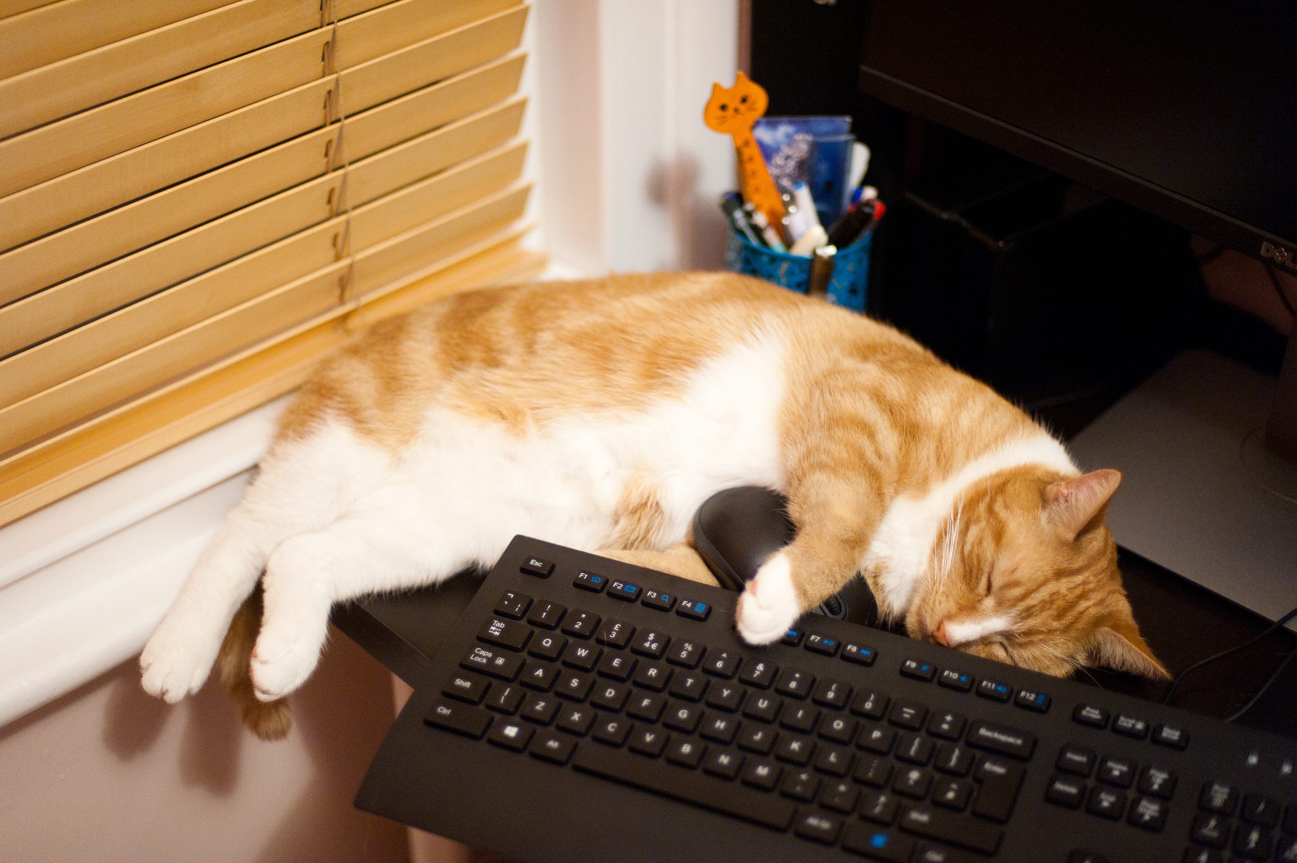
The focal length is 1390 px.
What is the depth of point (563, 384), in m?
0.818
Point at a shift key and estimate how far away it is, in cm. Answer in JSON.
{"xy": [951, 828], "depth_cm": 57.0}
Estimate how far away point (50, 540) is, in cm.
73.7
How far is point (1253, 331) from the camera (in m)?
0.874
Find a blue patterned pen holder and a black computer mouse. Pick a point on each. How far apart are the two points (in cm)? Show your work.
Blue patterned pen holder: pixel (800, 269), depth ≈ 87.4 cm
Black computer mouse: pixel (756, 540), depth ≈ 72.3 cm
Offset in the image plane ≈ 16.3 cm
Depth offset = 87.4 - 72.3 = 15.1 cm
Total distance = √(offset in the image plane² + depth offset²) = √(16.3² + 15.1²) = 22.2 cm
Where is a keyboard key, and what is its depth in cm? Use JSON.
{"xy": [684, 785], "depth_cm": 58.8}
